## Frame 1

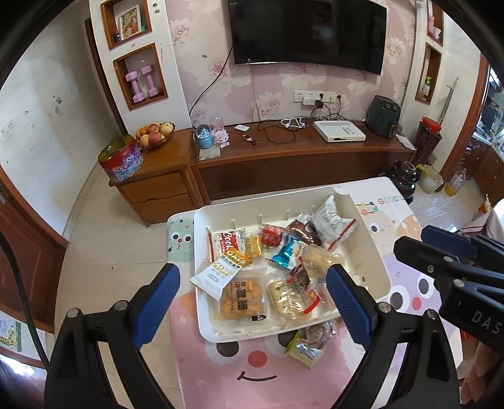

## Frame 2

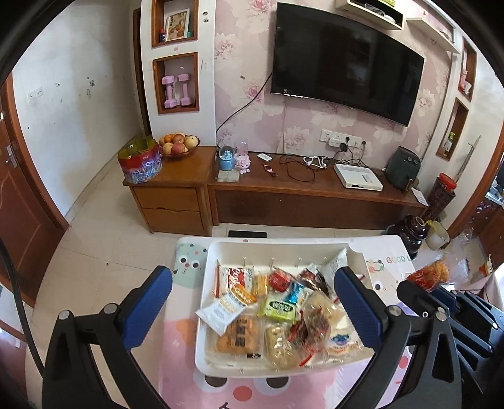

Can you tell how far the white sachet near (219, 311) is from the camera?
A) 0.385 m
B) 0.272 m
B)
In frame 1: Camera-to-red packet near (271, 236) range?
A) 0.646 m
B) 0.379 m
B)
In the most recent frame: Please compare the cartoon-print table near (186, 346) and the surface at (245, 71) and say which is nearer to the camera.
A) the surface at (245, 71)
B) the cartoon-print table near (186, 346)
B)
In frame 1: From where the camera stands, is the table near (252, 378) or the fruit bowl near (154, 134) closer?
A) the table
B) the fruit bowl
A)
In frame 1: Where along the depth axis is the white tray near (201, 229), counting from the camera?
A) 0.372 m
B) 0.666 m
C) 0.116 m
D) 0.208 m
A)
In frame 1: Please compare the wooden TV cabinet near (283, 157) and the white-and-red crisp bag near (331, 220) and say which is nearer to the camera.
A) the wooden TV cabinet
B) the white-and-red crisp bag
B)
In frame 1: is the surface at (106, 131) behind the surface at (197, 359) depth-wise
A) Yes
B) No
A)
